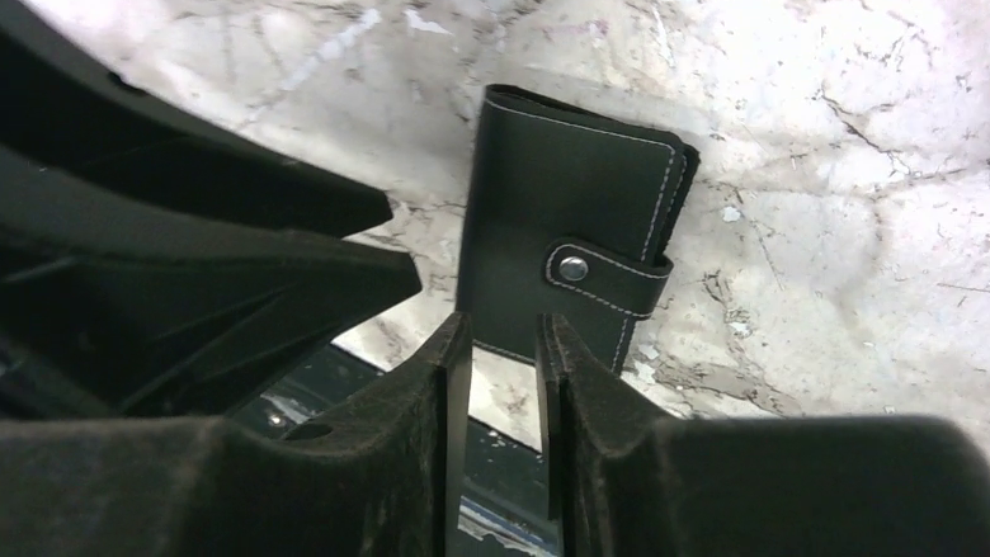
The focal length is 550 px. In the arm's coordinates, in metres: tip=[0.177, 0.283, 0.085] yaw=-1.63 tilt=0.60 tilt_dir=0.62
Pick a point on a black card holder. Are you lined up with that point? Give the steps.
Black card holder: at (580, 179)
Spot straight below the gripper: (567, 252)
Offset right in the picture ≈ 0.002 m
Offset up in the picture ≈ 0.026 m
Picture right, in the arm's axes = (cos(yaw), sin(yaw)) = (cos(-1.63), sin(-1.63)) = (-0.059, -0.998)
Picture up, in the arm's axes = (-sin(yaw), cos(yaw)) = (0.998, -0.059)
Move = offset right * picture right + offset up * picture up = 0.002 * (-0.059, -0.998) + 0.026 * (0.998, -0.059) = (0.026, -0.004) m
New position = tip + move = (0.177, 0.283) + (0.026, -0.004) = (0.203, 0.279) m
Distance to move = sqrt(0.026^2 + (-0.004)^2) = 0.026 m
Lined up (within 0.02 m)? 0.026 >= 0.02, so no
